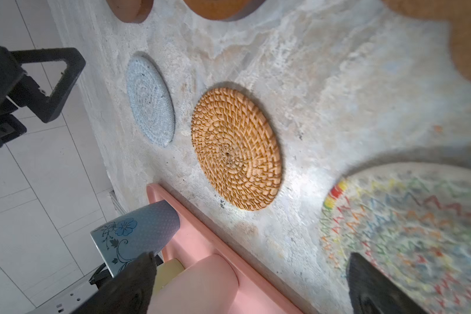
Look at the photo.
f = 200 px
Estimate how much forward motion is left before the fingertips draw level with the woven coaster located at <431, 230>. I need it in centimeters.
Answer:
around 0.6 cm
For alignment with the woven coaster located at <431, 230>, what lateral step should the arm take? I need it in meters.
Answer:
right: 0.090 m
